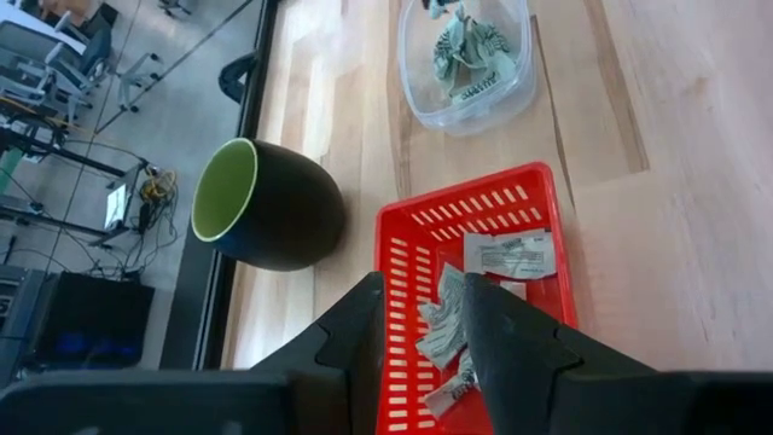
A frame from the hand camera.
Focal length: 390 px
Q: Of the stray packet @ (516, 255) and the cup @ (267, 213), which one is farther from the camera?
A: I think the cup.
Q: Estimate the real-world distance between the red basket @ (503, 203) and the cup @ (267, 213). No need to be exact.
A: Approximately 163 mm.
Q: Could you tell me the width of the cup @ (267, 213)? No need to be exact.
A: Roughly 124 mm.
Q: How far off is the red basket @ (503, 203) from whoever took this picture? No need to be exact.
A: 234 mm.
